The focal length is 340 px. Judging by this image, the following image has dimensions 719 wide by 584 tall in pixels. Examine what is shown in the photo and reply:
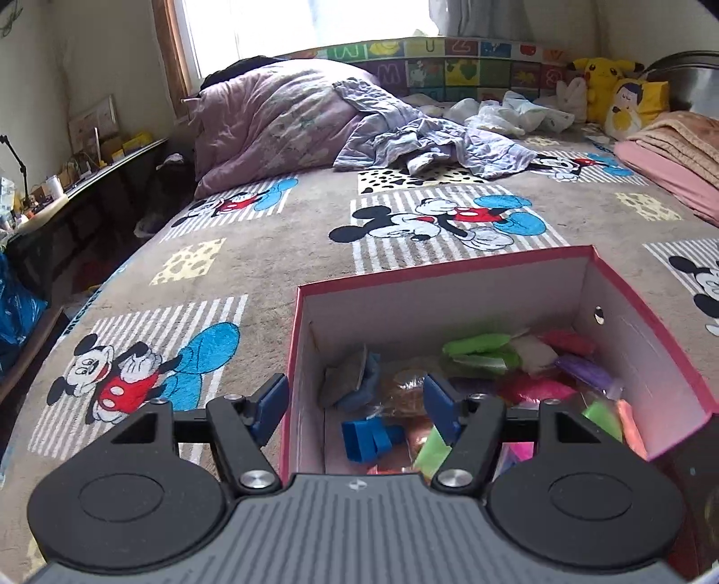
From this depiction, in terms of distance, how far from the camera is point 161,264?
2.008ft

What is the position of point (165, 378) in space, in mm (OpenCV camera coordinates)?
(-232, 96, 354)

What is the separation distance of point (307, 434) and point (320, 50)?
58.62 inches

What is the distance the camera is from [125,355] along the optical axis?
397 millimetres

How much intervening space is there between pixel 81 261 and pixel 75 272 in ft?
0.268

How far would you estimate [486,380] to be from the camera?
0.256 meters

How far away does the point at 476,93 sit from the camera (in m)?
1.284

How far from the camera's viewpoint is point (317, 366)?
0.297 meters

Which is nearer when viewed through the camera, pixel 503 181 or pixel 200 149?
pixel 503 181

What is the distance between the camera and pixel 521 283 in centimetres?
27.6

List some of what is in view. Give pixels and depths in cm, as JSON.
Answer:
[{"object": "pink box", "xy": [450, 275], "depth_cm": 27.0}, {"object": "grey-and-blue packet", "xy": [348, 375], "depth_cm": 28.5}, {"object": "blue block", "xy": [371, 438], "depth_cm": 23.0}, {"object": "cartoon-mouse blanket", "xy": [279, 234], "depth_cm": 61.5}]

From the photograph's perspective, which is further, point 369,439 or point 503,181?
point 503,181

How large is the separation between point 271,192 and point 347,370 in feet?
2.201

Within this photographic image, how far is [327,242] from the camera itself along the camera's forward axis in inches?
21.53

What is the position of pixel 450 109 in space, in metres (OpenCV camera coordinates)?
(0.377, -0.759, 1.154)

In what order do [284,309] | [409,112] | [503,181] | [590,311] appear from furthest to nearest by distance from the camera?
1. [409,112]
2. [503,181]
3. [284,309]
4. [590,311]

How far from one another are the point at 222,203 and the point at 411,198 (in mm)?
512

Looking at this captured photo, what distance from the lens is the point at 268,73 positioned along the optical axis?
94.4cm
